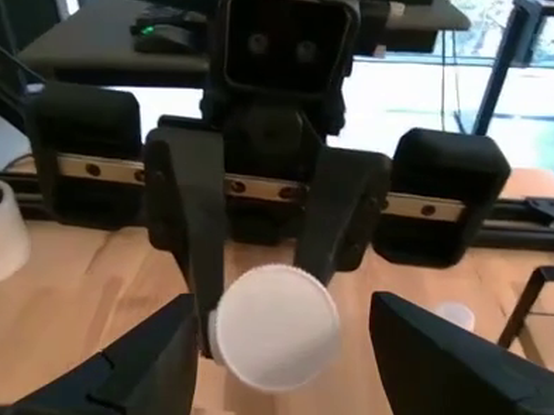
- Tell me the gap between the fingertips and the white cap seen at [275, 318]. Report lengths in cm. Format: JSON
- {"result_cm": 1}
